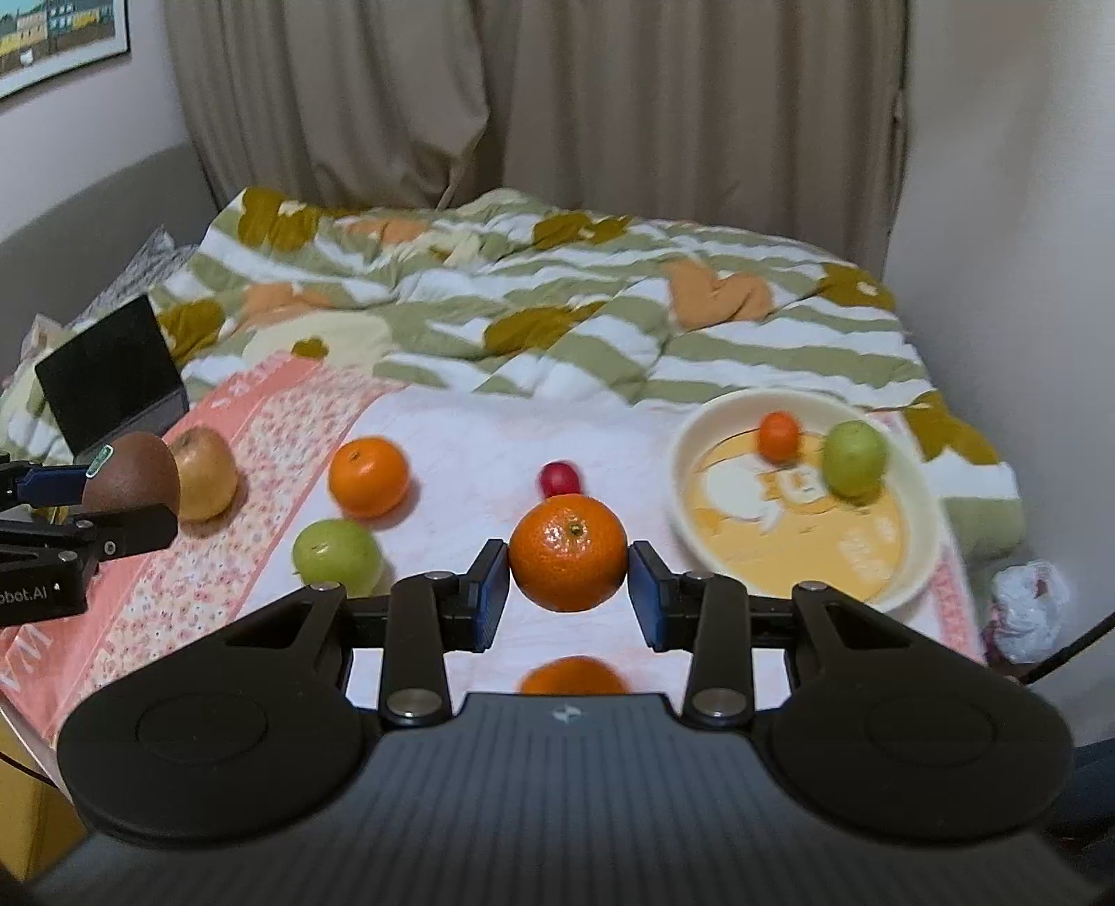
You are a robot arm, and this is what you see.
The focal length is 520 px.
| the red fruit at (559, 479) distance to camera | 34 centimeters. |
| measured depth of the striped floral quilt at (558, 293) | 95 centimeters. |
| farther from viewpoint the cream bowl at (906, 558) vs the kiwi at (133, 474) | The cream bowl. |
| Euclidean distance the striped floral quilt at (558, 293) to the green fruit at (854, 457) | 72 centimeters. |
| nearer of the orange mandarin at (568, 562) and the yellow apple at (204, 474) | The orange mandarin. |
